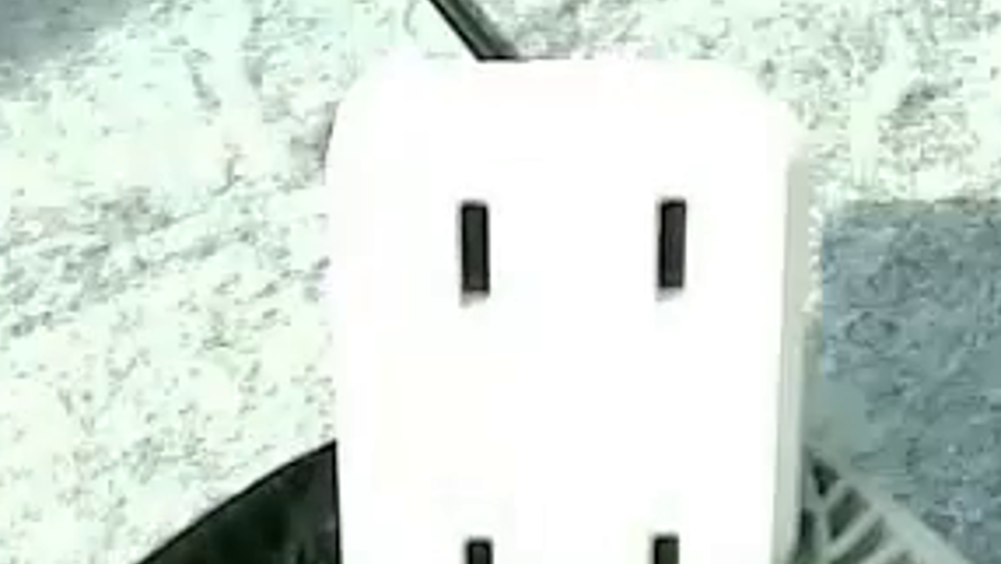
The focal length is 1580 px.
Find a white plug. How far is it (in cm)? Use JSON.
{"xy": [568, 236], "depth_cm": 10.3}
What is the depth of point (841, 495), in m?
0.120
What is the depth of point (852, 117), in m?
0.197
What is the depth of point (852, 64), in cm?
19.6
